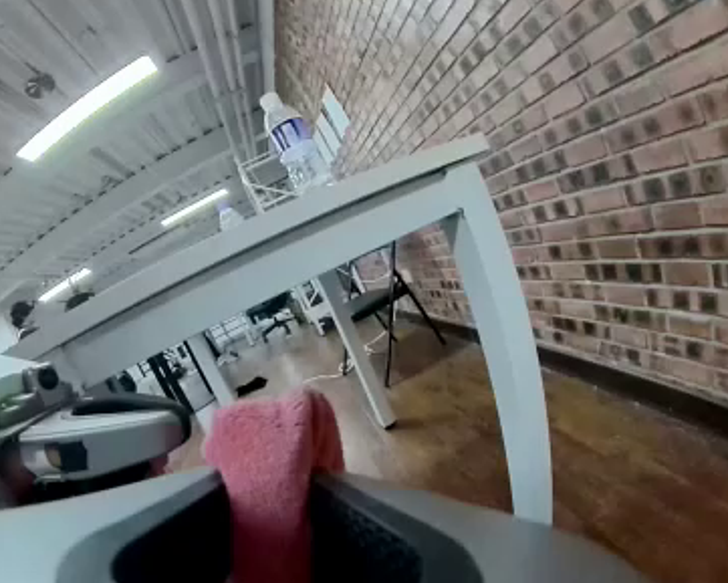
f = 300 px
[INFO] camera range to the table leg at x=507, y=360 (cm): 40.4
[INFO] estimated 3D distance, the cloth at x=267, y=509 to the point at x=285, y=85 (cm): 294.8
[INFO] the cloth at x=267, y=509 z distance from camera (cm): 7.2
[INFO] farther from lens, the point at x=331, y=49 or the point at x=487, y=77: point at x=331, y=49
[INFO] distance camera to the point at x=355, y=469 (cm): 99.2
